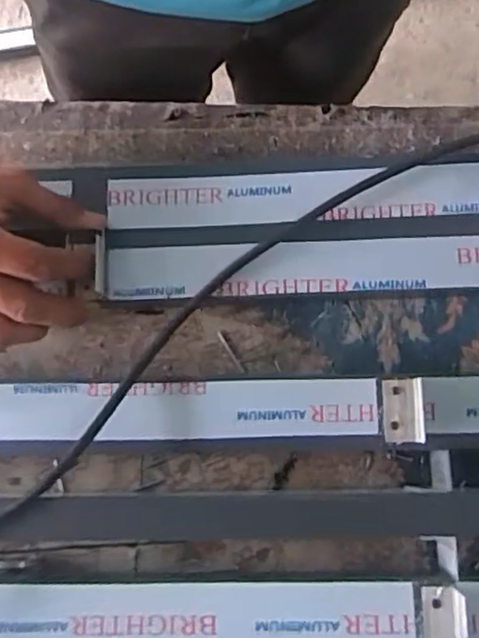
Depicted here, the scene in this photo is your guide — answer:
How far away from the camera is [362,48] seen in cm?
59.2

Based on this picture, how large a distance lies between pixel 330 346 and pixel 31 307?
0.676 feet

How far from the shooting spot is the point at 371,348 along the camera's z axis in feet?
1.522

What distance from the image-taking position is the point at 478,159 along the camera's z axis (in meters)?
0.440

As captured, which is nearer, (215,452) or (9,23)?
(215,452)

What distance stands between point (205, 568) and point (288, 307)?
0.616 ft

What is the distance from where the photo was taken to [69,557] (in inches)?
17.66

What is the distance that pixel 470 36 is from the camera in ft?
4.410

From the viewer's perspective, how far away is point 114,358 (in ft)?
1.540

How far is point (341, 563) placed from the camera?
0.444m

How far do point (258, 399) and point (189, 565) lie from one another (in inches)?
4.79

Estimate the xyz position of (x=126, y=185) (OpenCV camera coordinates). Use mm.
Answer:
(-82, -97, 460)

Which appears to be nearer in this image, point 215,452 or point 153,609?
point 153,609

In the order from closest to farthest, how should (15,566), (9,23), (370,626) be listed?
(370,626) < (15,566) < (9,23)

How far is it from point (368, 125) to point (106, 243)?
21.7 cm

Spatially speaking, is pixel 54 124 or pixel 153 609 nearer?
pixel 153 609

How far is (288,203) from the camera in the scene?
456 millimetres

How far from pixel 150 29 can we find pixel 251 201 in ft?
0.543

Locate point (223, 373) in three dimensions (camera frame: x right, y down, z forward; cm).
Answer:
(-1.2, 3.9, 46.7)

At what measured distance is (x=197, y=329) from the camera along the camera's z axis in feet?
1.548

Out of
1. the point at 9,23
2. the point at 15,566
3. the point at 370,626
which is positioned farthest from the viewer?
the point at 9,23

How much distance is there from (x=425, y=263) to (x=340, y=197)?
75 millimetres

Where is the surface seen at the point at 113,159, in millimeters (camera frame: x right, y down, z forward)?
(-97, -122, 488)
